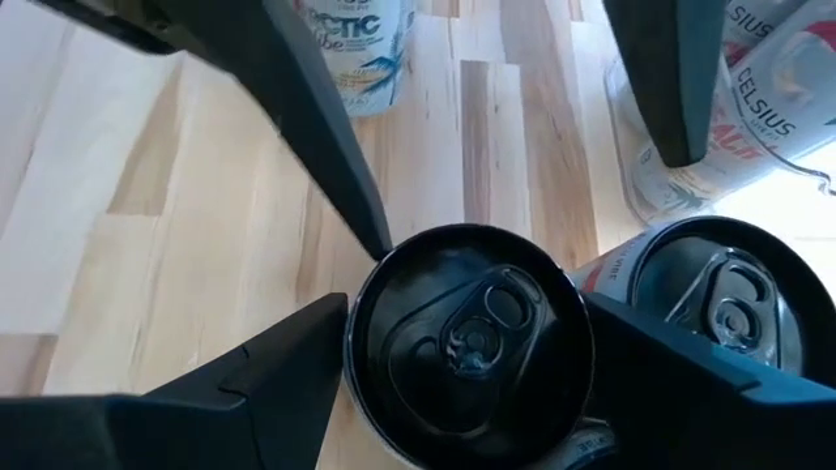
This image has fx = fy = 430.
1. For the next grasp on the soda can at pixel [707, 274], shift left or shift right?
right
